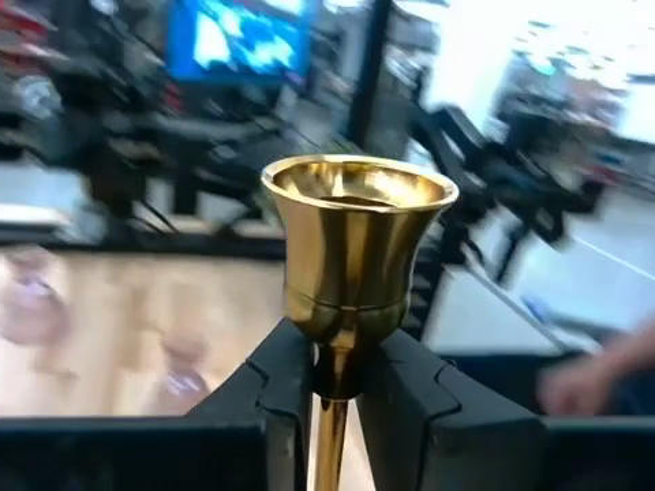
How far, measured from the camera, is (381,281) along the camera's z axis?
0.253ft

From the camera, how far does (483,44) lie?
3.096 m

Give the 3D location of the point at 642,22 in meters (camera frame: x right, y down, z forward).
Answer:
(2.133, -1.521, 3.188)

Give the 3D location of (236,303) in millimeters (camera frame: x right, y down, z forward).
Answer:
(-126, 80, 598)

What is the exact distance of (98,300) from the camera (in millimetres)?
538

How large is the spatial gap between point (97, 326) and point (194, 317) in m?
0.114

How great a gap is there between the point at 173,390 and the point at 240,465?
1.438 ft

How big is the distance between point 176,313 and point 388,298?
51.8 centimetres

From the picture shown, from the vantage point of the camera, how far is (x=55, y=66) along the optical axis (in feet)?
1.429

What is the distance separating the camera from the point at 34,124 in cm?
43.0

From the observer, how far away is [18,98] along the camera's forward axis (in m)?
0.438

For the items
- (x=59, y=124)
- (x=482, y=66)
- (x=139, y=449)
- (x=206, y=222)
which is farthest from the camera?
(x=482, y=66)

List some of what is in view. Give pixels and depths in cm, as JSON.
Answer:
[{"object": "gold candlestick", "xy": [355, 278], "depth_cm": 7.6}]

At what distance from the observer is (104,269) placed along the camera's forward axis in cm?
61.0

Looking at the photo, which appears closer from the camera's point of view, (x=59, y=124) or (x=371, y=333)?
(x=371, y=333)

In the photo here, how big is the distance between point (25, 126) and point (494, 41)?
3288mm

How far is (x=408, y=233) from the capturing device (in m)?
0.074

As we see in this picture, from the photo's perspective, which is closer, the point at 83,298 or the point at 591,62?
the point at 83,298
